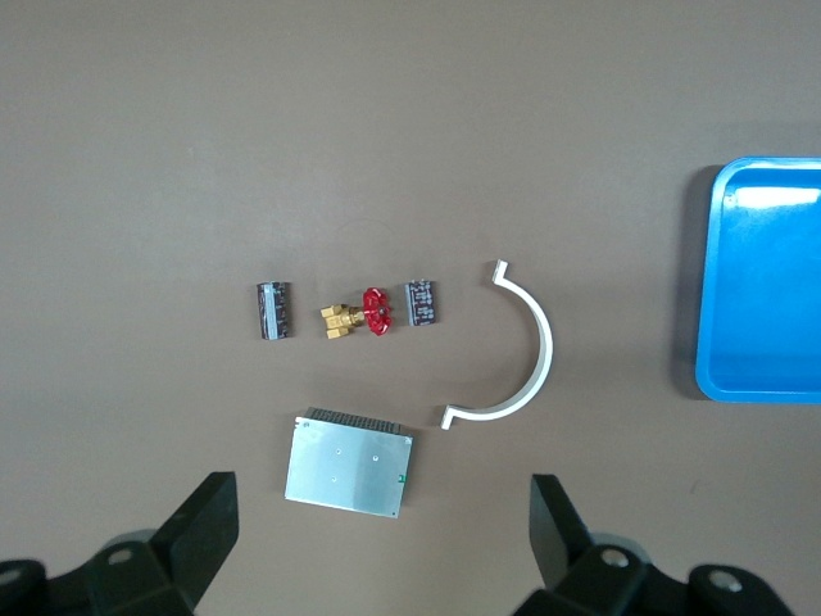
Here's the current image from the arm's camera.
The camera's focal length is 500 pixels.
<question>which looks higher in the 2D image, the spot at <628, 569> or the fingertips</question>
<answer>The fingertips.</answer>
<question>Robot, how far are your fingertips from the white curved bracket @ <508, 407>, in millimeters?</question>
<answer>408 mm.</answer>
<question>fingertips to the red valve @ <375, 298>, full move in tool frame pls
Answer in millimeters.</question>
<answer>Left: 32 mm, up: 46 mm and forward: 367 mm.</answer>
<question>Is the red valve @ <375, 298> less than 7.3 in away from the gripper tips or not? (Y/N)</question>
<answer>N.</answer>
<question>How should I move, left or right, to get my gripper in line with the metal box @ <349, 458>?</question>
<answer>Left.</answer>
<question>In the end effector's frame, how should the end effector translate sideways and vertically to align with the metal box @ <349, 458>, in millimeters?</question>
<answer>Left: 62 mm and down: 131 mm.</answer>
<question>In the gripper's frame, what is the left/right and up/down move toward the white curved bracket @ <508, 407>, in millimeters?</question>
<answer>Right: 114 mm and down: 76 mm.</answer>
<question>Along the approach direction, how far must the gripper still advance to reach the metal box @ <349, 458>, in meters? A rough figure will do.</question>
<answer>0.37 m.</answer>
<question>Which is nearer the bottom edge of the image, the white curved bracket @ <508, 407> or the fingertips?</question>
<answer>The fingertips.</answer>
